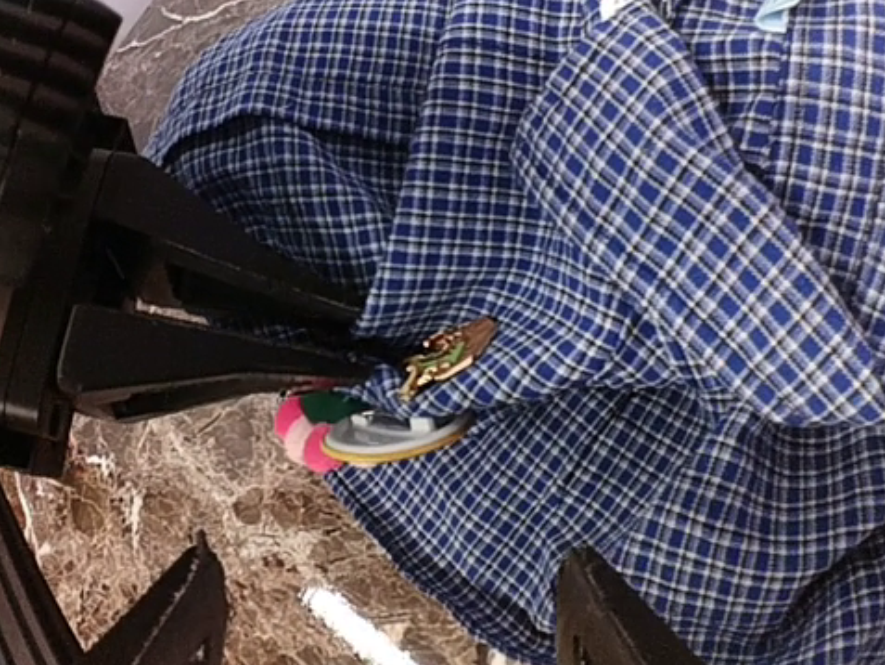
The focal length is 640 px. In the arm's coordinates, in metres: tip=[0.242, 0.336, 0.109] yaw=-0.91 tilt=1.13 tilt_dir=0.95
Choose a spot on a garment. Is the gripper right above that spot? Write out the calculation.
Garment: at (724, 227)
Going straight down, the gripper lands at: (568, 598)
Offset right in the image ≈ 0.064 m
Offset up in the image ≈ 0.059 m
Image right, in the arm's axes = (cos(yaw), sin(yaw)) = (cos(-0.91), sin(-0.91)) = (0.614, -0.790)
Image up, in the arm's axes = (-sin(yaw), cos(yaw)) = (0.790, 0.614)
Move = offset right · image right + offset up · image up = 0.064 · (0.614, -0.790) + 0.059 · (0.790, 0.614) = (0.086, -0.014) m
Goal = tip + move = (0.242, 0.336) + (0.086, -0.014) = (0.328, 0.322) m
Length of the move = √(0.086² + (-0.014)²) = 0.087 m
Lined up (within 0.02 m)? 0.087 ≥ 0.02, so no
